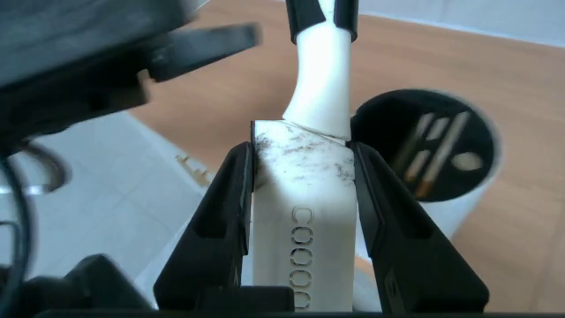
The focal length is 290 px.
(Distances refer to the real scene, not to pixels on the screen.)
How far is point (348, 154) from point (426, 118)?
0.746 ft

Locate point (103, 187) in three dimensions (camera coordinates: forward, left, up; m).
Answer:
(1.028, 0.637, -0.107)

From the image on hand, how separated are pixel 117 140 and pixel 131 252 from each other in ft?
1.780

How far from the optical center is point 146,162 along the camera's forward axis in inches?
43.78

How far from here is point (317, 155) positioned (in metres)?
0.134

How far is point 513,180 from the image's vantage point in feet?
1.473

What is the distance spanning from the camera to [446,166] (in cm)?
28.1

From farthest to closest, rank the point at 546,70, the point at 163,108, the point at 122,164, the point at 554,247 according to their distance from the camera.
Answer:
the point at 122,164, the point at 163,108, the point at 546,70, the point at 554,247

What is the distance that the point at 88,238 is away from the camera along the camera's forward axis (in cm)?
106.7

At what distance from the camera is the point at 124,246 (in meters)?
1.207

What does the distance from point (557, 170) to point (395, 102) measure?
33.0 cm

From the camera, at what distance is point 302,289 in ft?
0.409

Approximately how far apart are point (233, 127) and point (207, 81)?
0.734 ft

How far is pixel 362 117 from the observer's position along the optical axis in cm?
32.7

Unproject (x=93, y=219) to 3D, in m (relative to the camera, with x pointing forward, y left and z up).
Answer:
(1.050, 0.691, -0.227)

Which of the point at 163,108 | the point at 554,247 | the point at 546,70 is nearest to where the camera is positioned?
the point at 554,247

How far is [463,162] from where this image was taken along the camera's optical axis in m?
0.278

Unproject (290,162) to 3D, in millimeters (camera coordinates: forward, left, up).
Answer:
(133, -4, -2)

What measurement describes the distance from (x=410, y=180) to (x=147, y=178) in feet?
3.571

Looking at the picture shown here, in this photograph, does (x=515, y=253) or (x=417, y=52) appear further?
(x=417, y=52)

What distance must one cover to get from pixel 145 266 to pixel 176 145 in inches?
36.45

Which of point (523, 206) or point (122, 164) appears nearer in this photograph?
point (523, 206)

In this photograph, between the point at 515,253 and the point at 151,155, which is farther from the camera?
the point at 151,155
